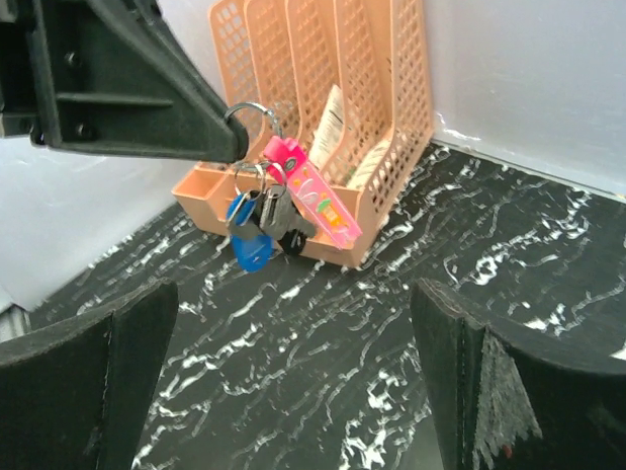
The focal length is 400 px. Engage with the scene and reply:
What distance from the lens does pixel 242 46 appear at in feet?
2.31

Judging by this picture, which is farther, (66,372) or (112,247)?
(112,247)

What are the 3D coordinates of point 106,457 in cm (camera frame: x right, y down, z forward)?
(-5.0, 5.3, 9.4)

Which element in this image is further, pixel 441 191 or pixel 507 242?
pixel 441 191

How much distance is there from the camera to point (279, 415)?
0.44 m

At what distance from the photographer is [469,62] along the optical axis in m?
0.57

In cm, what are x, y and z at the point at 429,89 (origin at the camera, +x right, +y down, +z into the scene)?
(18.7, -23.3, 63.7)

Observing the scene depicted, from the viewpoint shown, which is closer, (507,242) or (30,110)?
(30,110)

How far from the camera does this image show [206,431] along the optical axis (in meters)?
0.45

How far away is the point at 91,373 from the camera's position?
0.287 ft

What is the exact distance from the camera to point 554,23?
1.490 feet

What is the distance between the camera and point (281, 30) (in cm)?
67.4

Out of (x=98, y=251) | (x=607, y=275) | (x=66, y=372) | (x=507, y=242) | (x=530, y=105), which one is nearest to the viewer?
(x=66, y=372)

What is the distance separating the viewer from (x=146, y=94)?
0.576ft

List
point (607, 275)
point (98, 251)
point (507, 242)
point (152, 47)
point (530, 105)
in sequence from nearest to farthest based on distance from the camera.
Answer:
1. point (152, 47)
2. point (607, 275)
3. point (507, 242)
4. point (530, 105)
5. point (98, 251)

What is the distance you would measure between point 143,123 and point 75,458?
0.14 m

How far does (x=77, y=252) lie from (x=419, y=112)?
0.67 m

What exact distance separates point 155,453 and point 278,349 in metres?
0.18

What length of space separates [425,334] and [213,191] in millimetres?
535

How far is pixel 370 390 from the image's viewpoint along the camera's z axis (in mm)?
425

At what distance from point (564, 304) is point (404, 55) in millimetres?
374

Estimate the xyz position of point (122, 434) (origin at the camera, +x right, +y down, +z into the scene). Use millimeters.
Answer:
(-50, 52, 103)

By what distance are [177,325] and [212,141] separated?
0.46m
